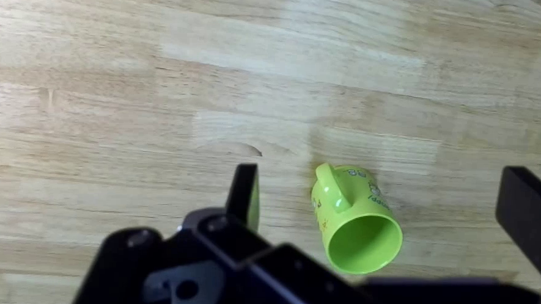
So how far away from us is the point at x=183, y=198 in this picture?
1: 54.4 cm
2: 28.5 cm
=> 1: 54.4 cm
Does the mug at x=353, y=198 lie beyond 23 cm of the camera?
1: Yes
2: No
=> 1: Yes
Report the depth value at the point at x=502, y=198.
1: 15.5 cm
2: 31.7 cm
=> 1: 15.5 cm
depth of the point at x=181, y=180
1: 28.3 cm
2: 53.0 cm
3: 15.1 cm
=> 2: 53.0 cm
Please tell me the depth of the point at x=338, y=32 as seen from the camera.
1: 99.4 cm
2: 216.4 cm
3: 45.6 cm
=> 3: 45.6 cm
